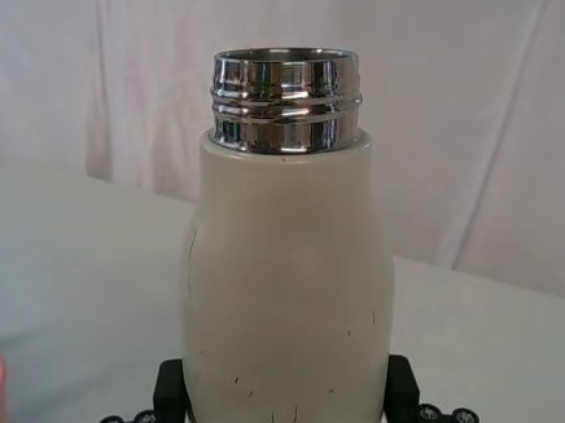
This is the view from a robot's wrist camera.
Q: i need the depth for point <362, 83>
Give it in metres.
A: About 0.545 m
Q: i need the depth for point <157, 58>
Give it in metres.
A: About 0.659 m
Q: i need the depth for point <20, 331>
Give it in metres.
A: About 0.387 m
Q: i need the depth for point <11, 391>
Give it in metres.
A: About 0.329 m
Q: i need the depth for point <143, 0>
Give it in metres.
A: About 0.642 m
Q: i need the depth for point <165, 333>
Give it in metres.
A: About 0.398 m
